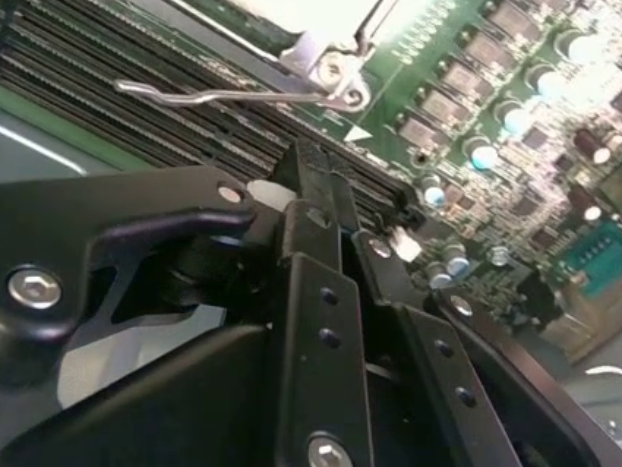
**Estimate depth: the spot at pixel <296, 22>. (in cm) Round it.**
16

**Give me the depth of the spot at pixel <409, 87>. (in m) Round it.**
0.18

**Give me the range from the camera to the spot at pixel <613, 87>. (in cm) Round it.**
18

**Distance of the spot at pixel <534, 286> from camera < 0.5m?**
Yes.

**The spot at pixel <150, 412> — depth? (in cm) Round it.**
7

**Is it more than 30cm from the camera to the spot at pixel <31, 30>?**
No.

